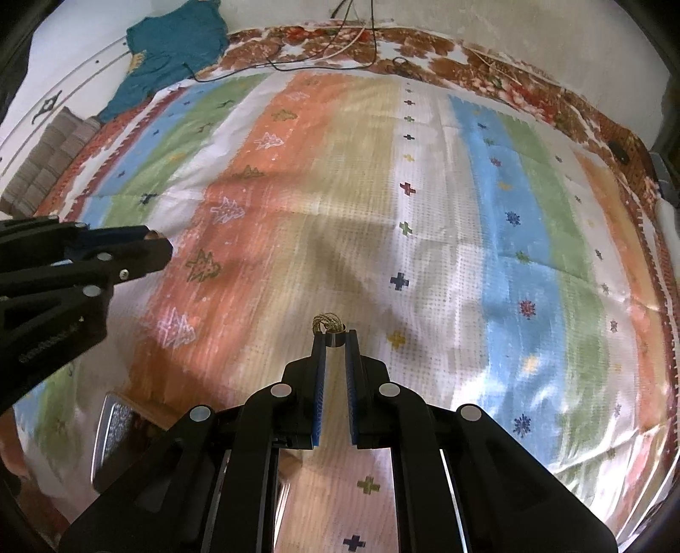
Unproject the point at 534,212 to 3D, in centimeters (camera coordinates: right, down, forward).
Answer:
(25.8, -8.6, 26.8)

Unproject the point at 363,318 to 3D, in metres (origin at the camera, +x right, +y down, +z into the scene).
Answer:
(0.020, 0.033, 0.208)

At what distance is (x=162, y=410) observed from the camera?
167mm

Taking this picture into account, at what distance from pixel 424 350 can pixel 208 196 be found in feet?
0.908

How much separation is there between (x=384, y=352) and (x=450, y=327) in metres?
0.061

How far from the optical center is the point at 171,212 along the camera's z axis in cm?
25.7

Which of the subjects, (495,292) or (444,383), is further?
(495,292)

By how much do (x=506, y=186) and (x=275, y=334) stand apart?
335 millimetres

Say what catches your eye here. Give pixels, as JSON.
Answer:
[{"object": "small ornate gold ring", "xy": [327, 323]}]

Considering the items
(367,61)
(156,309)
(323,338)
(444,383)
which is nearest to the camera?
(323,338)

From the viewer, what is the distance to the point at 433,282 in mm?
222

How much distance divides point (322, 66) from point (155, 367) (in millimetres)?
622

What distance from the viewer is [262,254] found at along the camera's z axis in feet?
0.778

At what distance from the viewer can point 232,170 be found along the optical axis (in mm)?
288

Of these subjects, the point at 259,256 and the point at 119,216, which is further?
the point at 119,216

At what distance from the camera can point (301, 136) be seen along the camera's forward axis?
1.037 ft

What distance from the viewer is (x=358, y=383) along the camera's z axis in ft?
0.266

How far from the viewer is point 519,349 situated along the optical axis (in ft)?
0.632
